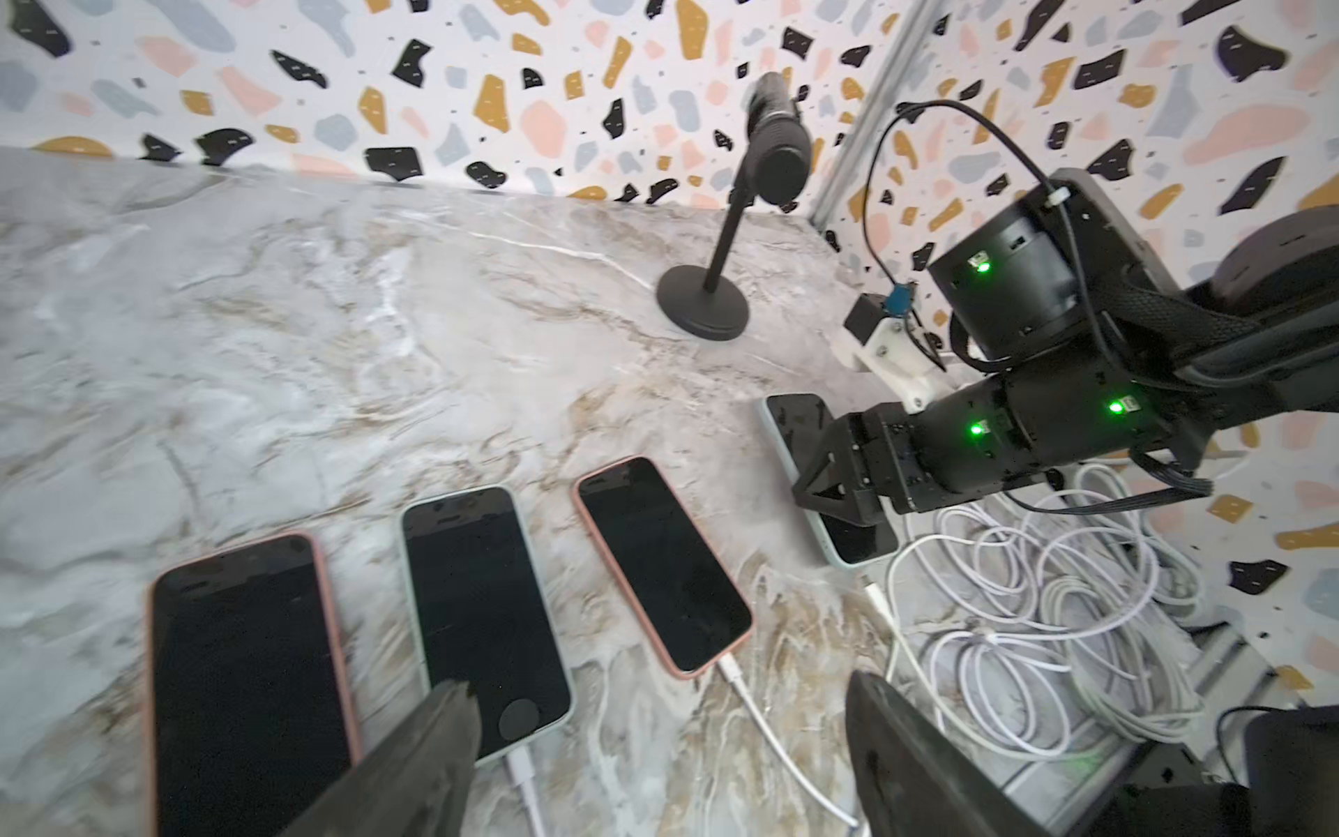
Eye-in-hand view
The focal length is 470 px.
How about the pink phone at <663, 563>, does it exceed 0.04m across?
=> yes
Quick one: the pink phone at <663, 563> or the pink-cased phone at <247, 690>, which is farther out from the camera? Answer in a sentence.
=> Of the pink-cased phone at <247, 690> and the pink phone at <663, 563>, the more distant from the viewpoint is the pink phone.
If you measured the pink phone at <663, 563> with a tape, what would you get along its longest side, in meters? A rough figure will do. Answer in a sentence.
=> The longest side of the pink phone at <663, 563> is approximately 0.15m.
